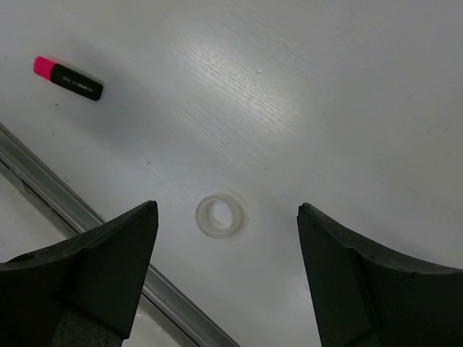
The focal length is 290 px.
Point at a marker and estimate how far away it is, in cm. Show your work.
Location: (47, 69)
Edges: (64, 87), (71, 70)
Apparent size = √((71 − 64)² + (87 − 70)²) = 18 px
Actual size ≈ 2.4 cm
Distance from the camera = focal length × actual size ÷ apparent size = 290 × 2.4 ÷ 18 = 38.7 cm
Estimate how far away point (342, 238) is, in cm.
9.4
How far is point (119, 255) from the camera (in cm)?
10.2
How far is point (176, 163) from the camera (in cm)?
35.1
